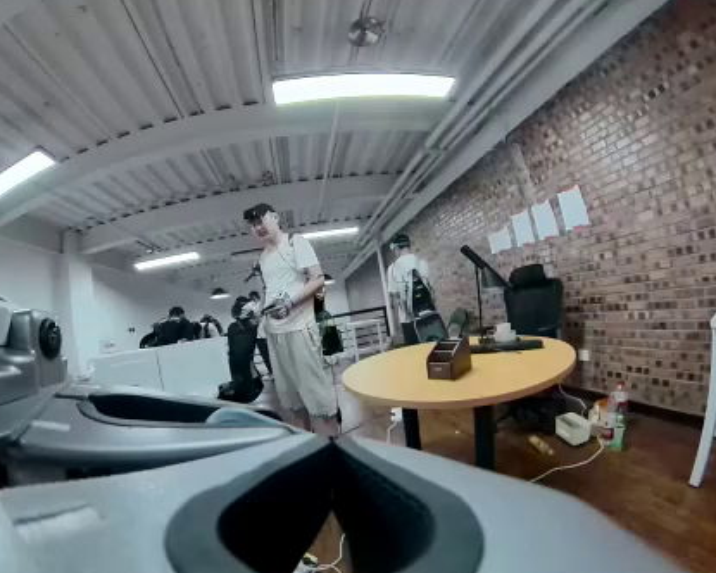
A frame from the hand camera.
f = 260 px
Taking depth into account, what's the distance between the spot at [316, 125] and the spot at [520, 221], in metres? Roughly is fine. -> It comes to 2.1 meters.
How far away does the spot at [406, 351] sit from the point where this was shot, in metres? Roughly is fine. -> The spot at [406, 351] sits about 1.5 meters away.
So is the spot at [316, 125] further from the camera than 0.9 meters, would you say? (Y/N) -> Y
What's the depth of the spot at [144, 197] in this frame, in metres? Roughly is fine. -> It's about 2.9 meters away.
Between the spot at [261, 97] and the spot at [251, 85], how far is it, in metres? Roughly is fine. -> Somewhere around 0.2 meters.
Length of the straight line joining the spot at [268, 144] and the spot at [406, 351], in metres? Roughly is fine. -> They're about 2.7 meters apart.
What's the distance to the spot at [520, 221] from the camera position, in metres? Roughly is fine. -> Estimated at 2.3 meters.
